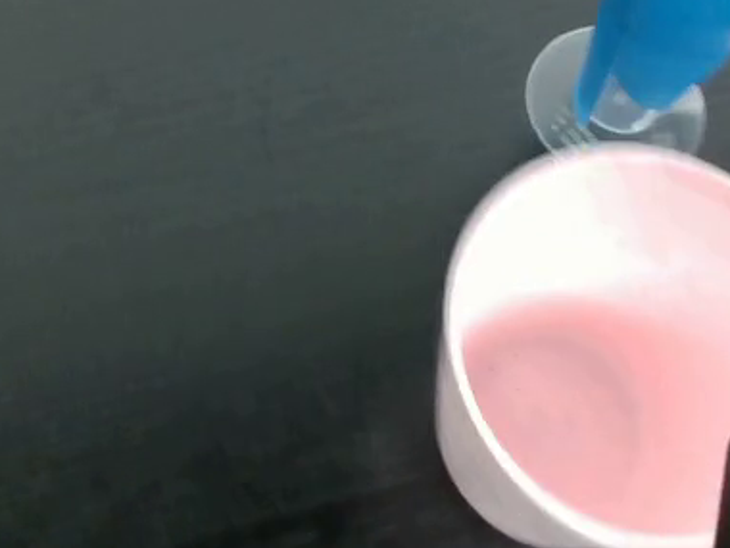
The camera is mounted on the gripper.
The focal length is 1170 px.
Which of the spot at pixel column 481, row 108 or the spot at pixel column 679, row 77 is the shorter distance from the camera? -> spot at pixel column 679, row 77
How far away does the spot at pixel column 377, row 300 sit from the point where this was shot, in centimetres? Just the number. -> 31.1
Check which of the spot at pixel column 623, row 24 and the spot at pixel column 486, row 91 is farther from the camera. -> spot at pixel column 486, row 91
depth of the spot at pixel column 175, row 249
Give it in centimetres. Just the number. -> 31.2
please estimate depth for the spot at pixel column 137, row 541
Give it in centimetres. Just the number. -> 28.3
